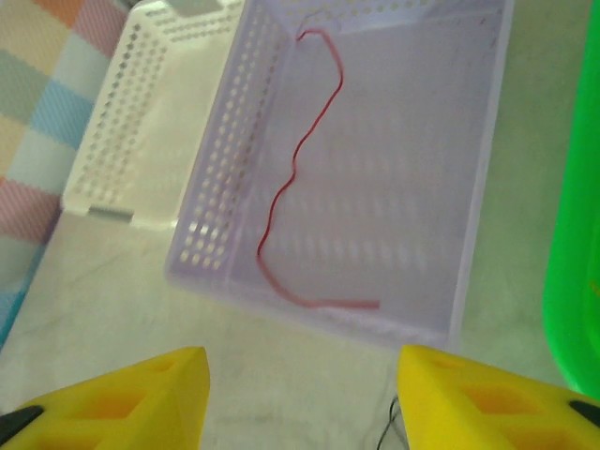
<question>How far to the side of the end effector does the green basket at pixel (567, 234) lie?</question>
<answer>Right by 5.6 in</answer>
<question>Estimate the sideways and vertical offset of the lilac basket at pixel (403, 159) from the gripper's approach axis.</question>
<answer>Right by 3.9 in, down by 1.0 in</answer>
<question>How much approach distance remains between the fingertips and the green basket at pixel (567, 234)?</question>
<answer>4.1 in</answer>
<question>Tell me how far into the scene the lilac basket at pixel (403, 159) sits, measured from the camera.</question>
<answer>13.7 in</answer>
